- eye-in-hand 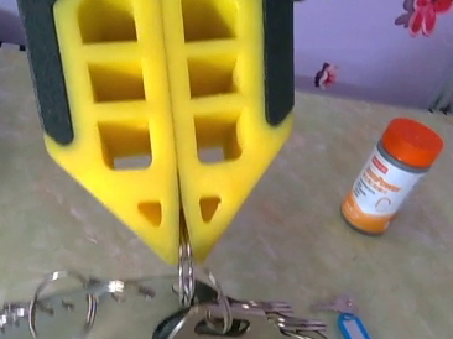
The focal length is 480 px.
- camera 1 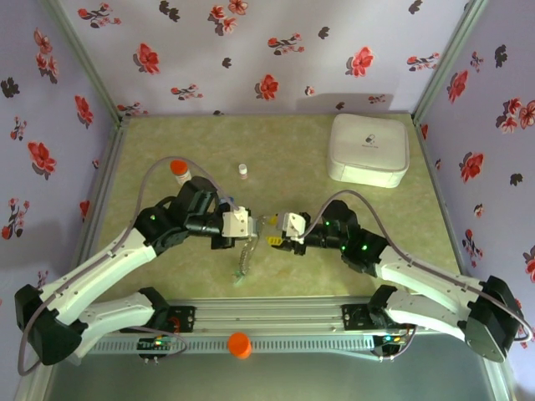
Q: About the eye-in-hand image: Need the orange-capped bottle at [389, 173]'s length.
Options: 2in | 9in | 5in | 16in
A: 5in
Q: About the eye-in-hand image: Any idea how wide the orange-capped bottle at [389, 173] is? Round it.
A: 2in
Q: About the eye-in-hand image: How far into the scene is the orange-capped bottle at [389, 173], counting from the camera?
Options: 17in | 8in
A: 17in
